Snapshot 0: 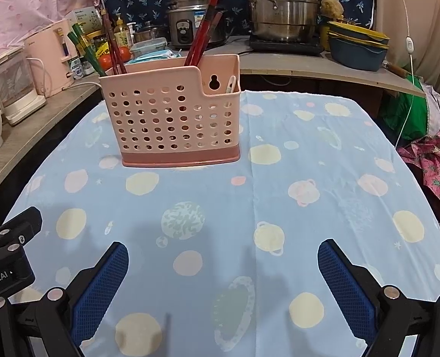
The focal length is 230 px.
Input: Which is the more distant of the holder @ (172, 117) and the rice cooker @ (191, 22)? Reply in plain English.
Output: The rice cooker is the farther one.
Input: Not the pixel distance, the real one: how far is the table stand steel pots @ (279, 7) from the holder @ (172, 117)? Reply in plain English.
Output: About 669mm.
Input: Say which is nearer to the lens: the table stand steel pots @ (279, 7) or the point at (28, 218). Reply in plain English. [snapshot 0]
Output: The point at (28, 218) is closer.
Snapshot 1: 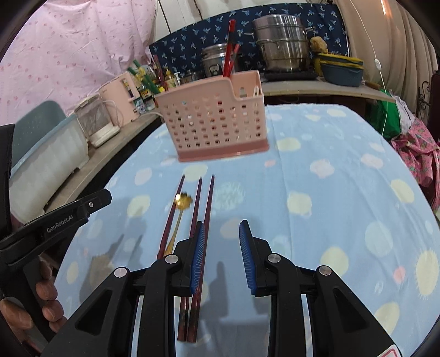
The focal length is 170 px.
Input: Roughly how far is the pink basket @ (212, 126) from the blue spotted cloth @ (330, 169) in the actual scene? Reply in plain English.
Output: Best guess: 208mm.
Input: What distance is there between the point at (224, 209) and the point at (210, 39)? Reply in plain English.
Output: Roughly 1225mm in a straight line.
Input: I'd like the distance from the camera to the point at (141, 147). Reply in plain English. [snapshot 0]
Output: Roughly 326mm.
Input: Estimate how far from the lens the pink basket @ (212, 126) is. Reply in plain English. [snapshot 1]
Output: Depth: 283mm.
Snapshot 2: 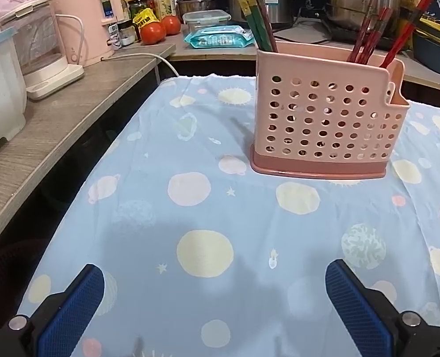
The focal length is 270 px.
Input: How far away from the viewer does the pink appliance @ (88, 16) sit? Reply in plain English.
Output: Roughly 532mm from the viewpoint.
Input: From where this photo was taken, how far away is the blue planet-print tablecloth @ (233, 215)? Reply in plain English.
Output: The camera is 279mm from the blue planet-print tablecloth @ (233, 215).
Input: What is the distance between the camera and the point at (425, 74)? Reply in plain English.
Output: Around 571mm.
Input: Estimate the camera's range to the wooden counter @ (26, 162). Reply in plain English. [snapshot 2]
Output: Estimated at 305mm.
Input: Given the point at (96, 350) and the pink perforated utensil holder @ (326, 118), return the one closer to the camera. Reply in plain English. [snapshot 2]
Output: The point at (96, 350) is the nearer one.
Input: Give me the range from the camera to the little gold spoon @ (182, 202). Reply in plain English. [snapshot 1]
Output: That's 243mm.
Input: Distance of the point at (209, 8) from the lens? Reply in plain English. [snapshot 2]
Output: Depth: 947mm.
